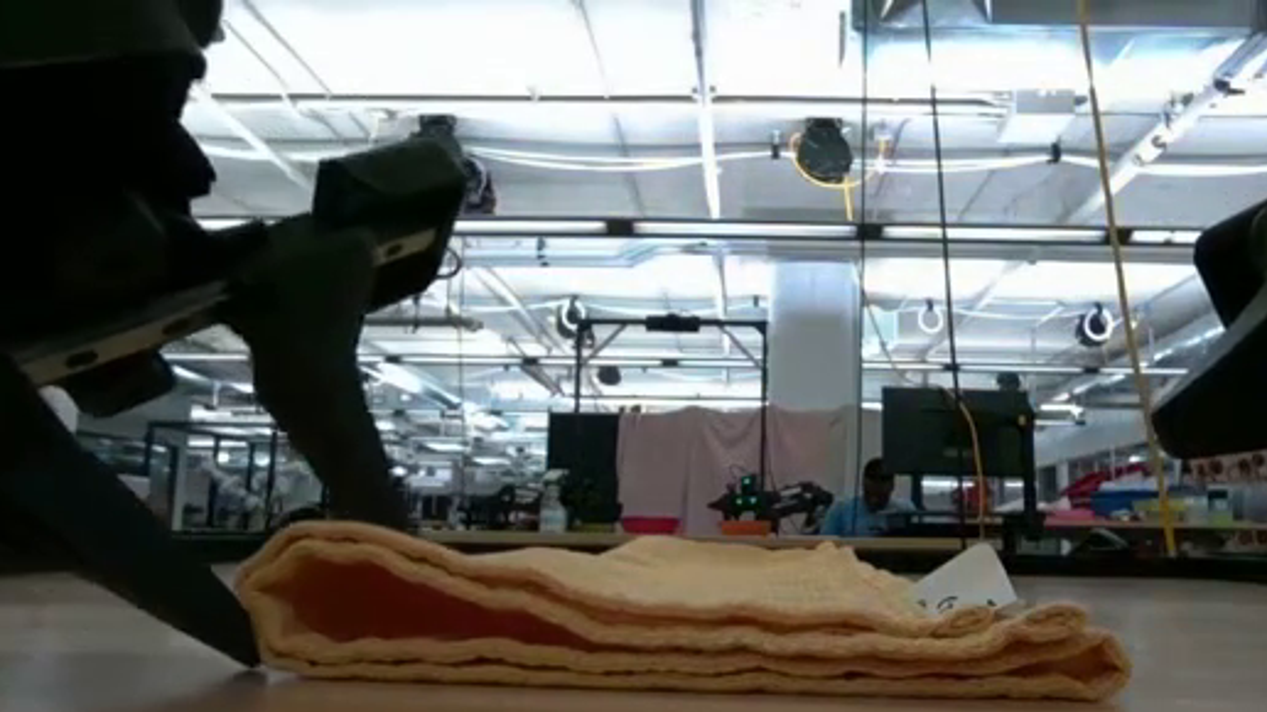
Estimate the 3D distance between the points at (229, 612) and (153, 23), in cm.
11.0
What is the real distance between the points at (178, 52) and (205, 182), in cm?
5.0
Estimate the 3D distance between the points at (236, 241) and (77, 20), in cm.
6.7
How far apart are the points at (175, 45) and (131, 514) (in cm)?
8.9
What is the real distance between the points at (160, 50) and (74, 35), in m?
0.012
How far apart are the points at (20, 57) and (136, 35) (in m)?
0.017
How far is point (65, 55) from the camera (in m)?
0.132
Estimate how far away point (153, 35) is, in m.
0.139
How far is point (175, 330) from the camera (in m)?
0.195
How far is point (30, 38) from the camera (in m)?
0.127
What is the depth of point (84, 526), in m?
0.154
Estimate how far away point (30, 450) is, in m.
0.153
